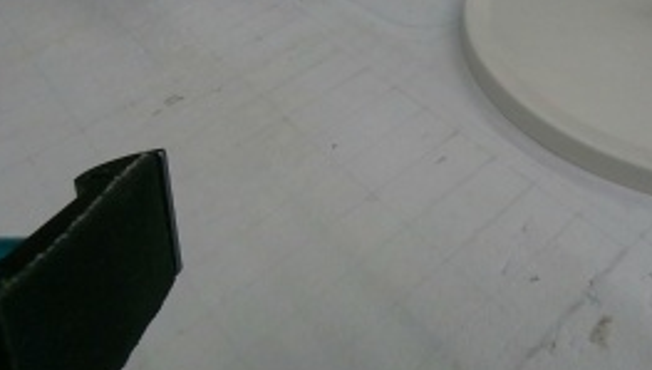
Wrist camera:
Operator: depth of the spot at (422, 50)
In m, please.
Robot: 0.254
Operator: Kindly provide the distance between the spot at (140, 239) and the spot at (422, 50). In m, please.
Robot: 0.204
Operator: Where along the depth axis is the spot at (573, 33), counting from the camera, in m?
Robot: 0.232
